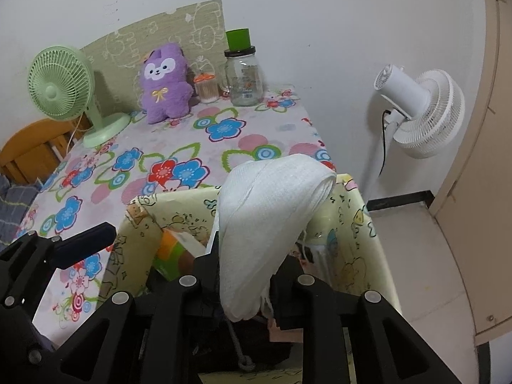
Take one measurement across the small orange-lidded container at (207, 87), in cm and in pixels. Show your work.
Real size ≈ 6.0 cm
Edges: (195, 90), (218, 85)
Size in the image = √((218 - 195)² + (90 - 85)²) = 24 px
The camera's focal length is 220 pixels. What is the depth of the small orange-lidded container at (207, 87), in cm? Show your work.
Distance = focal length · real size / size in the image = 220 · 6.0 / 24 = 55.0 cm
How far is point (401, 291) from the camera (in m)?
0.729
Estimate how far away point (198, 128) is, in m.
0.463
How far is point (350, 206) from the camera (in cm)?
15.4
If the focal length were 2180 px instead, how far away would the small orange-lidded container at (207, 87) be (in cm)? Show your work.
Distance = focal length · real size / size in the image = 2180 · 6.0 / 24 = 545.0 cm
